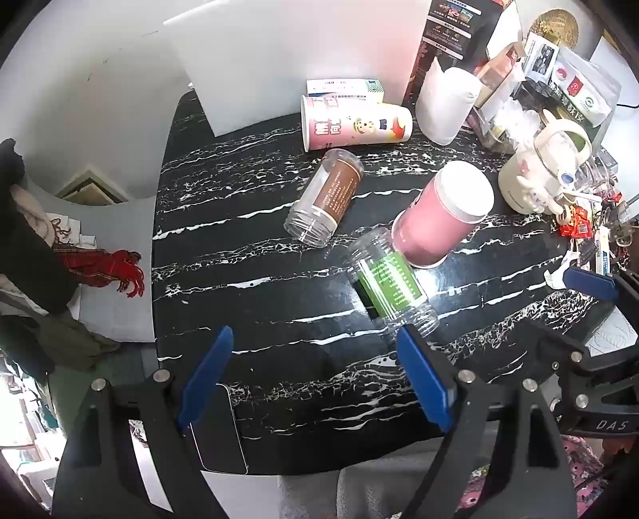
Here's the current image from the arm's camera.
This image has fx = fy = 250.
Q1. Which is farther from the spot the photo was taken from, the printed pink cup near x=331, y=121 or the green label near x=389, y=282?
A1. printed pink cup

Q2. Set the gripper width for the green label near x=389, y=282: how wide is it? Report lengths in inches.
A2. 2.2

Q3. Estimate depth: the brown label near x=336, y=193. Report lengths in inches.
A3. 10.8

